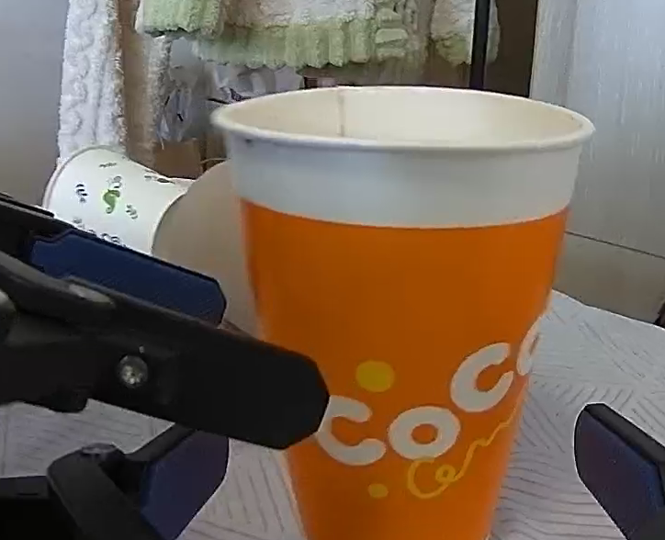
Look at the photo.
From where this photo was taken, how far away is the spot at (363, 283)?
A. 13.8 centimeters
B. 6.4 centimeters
A
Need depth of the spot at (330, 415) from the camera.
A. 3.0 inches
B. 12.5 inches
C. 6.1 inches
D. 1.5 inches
C
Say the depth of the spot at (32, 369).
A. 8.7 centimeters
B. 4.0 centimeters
A
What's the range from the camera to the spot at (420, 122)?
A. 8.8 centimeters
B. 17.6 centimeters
B
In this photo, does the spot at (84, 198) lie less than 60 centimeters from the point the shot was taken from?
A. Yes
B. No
A
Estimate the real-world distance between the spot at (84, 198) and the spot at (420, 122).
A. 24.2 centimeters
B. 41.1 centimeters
A
